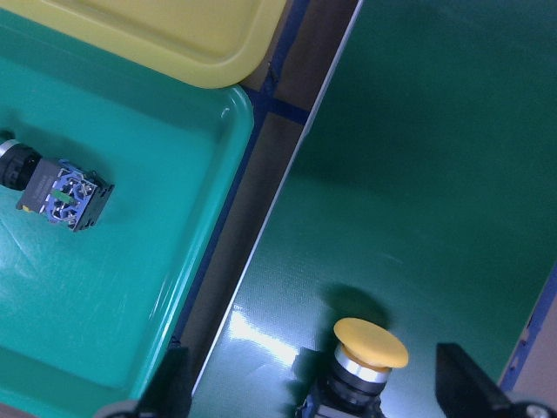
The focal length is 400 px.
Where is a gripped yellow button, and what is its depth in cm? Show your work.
Location: (372, 346)
Edge pixels: (334, 327), (407, 364)
Apparent size = sqrt((407 - 334)^2 + (364 - 327)^2) = 82 px
Actual size ≈ 3.9 cm
Depth = focal length * actual size / apparent size = 400 * 3.9 / 82 = 19.0 cm
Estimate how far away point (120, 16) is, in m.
0.264
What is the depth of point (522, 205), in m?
0.208
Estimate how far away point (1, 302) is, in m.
0.279
